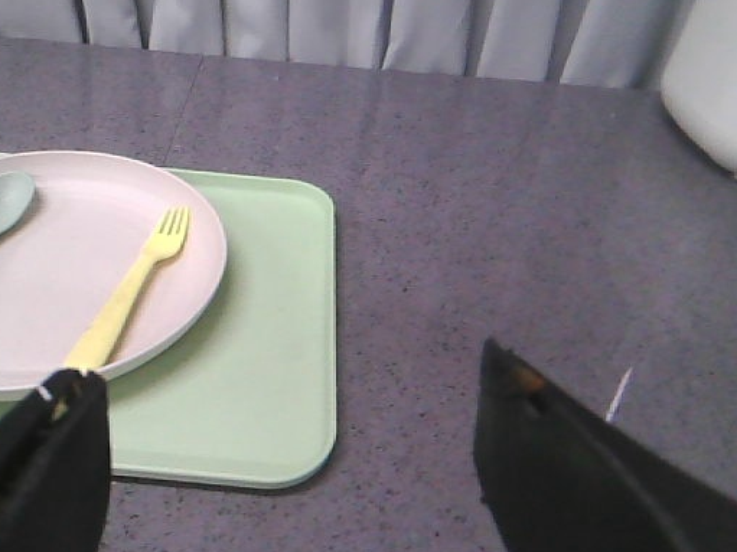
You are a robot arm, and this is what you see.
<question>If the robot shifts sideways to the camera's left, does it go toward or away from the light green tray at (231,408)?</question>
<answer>toward</answer>
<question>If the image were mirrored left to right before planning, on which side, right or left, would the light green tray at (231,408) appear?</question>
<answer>right</answer>
